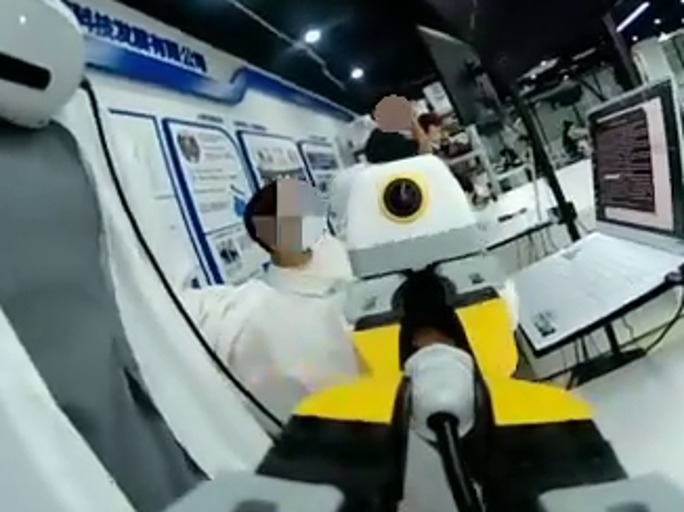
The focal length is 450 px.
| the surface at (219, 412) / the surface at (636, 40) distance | 556.5 cm |
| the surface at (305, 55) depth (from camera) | 371.2 cm |
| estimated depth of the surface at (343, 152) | 420.2 cm |
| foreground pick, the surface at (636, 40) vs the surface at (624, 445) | the surface at (624, 445) |
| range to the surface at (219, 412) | 30.3 cm |
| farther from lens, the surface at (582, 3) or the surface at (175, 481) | the surface at (582, 3) |
